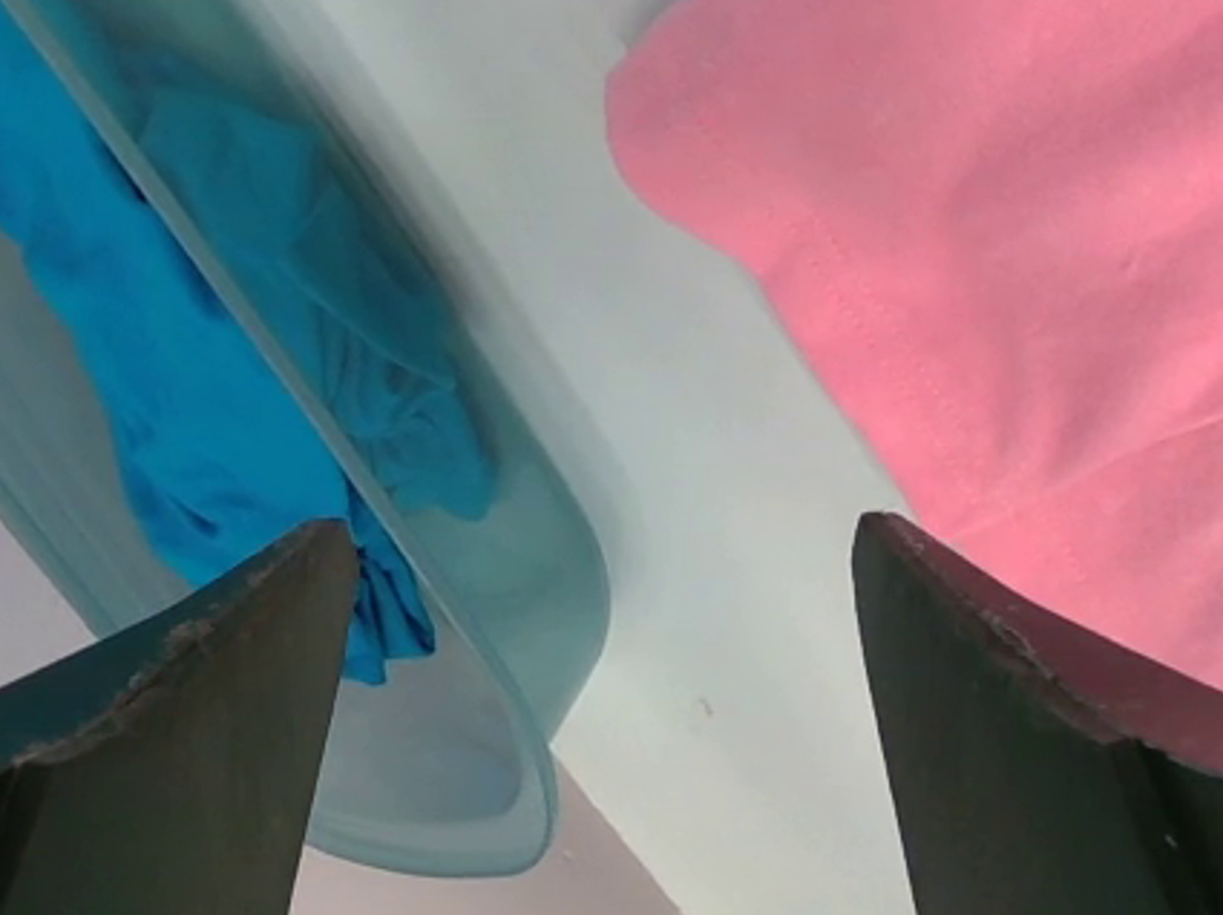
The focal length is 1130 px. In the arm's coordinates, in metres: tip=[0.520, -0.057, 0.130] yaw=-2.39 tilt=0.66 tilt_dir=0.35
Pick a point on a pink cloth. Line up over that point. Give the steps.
Pink cloth: pixel (1097, 105)
Going straight down, the gripper lands at: (917, 231)
Error right in the image ≈ 0.027 m
Error up in the image ≈ 0.031 m
Image right, in the arm's axes = (cos(yaw), sin(yaw)) = (cos(-2.39), sin(-2.39)) = (-0.731, -0.683)
Image up, in the arm's axes = (-sin(yaw), cos(yaw)) = (0.683, -0.731)
Move = error right × image right + error up × image up = 0.027 × (-0.731, -0.683) + 0.031 × (0.683, -0.731) = (0.001, -0.041) m
New position = tip + move = (0.520, -0.057) + (0.001, -0.041) = (0.521, -0.098) m
Length of the move = √(0.001² + (-0.041)²) = 0.041 m
Lined up to begin with (within 0.02 m)? 0.041 ≥ 0.02, so no
